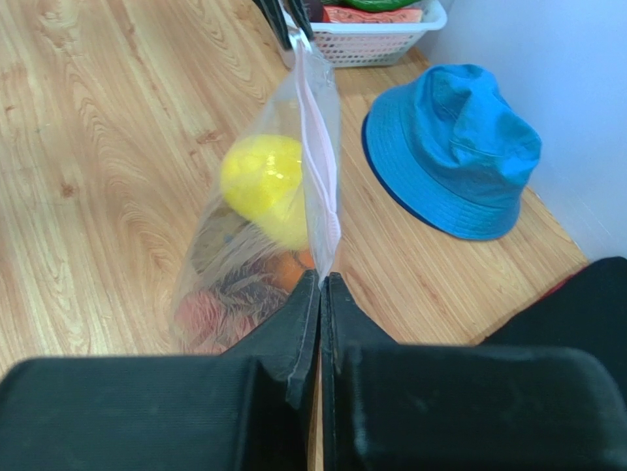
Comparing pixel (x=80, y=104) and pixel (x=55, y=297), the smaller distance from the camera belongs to pixel (x=55, y=297).
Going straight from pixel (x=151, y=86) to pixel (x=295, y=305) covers 20.7 inches.
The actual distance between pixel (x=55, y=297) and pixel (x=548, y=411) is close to 17.8 inches.
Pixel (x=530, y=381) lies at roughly 1.3 inches from the camera.
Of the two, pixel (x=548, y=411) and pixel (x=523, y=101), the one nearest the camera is pixel (x=548, y=411).
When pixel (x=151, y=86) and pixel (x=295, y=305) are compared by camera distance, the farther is pixel (x=151, y=86).
